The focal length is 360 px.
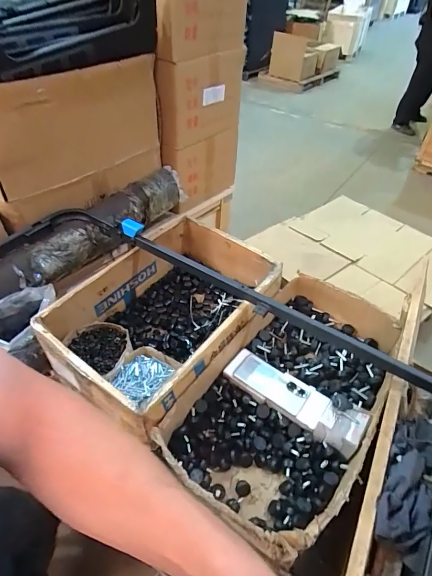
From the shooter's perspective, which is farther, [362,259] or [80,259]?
[362,259]

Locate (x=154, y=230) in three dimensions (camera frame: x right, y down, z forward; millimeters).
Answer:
(-232, -214, 1351)

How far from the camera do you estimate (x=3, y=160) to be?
0.95 m

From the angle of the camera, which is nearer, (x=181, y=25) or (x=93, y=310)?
(x=93, y=310)

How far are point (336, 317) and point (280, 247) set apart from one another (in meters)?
1.16

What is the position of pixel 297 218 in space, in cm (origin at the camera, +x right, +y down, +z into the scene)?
(51.4, -43.3, 225.7)

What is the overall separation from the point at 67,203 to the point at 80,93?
297 mm

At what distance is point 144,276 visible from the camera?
3.370ft

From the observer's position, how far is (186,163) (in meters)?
1.39

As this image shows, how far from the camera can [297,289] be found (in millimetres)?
984

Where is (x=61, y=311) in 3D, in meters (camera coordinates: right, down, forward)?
(-0.352, 0.053, 0.823)

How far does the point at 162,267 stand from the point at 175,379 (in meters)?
0.45

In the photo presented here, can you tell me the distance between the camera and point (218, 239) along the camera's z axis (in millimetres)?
1011

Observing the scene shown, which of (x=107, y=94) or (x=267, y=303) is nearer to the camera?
(x=267, y=303)

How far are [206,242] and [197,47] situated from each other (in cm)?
56.4

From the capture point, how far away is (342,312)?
94.2cm

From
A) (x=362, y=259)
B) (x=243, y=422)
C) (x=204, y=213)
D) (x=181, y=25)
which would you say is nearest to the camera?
(x=243, y=422)

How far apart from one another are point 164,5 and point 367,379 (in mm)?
1113

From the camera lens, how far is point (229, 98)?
4.198 feet

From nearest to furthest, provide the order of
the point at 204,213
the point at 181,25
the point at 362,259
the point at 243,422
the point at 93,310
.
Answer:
1. the point at 243,422
2. the point at 93,310
3. the point at 181,25
4. the point at 204,213
5. the point at 362,259

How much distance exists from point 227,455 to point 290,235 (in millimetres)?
1605

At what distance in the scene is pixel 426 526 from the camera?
20.75 inches

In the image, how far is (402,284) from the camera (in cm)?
189.2
